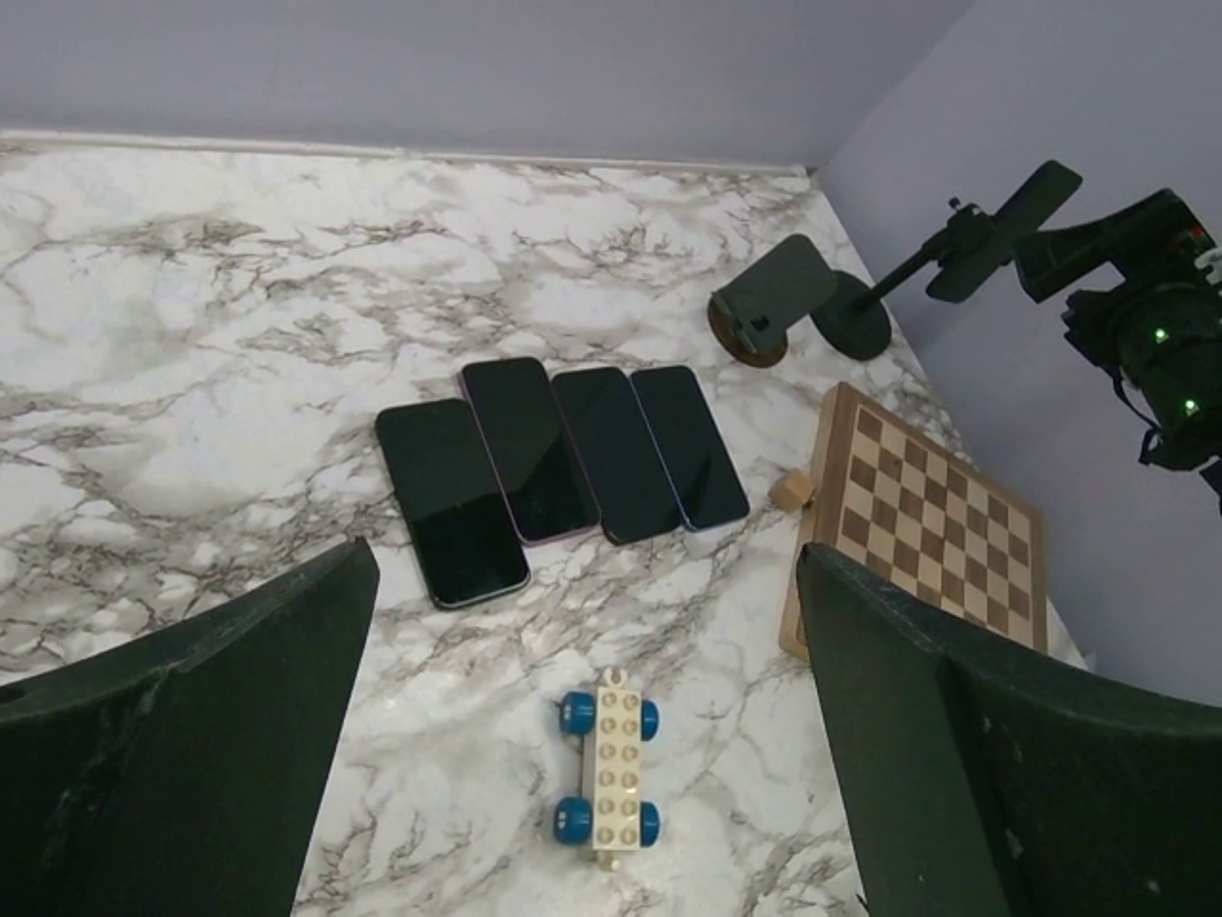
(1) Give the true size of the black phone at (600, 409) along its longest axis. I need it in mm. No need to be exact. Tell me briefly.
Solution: Judging from the image, the black phone at (600, 409) is about 145mm long.
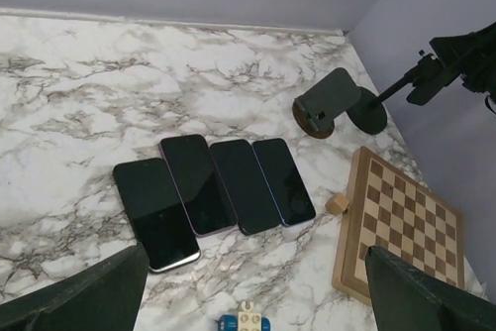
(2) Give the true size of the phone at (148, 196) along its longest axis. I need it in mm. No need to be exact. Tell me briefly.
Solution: Judging from the image, the phone at (148, 196) is about 143mm long.
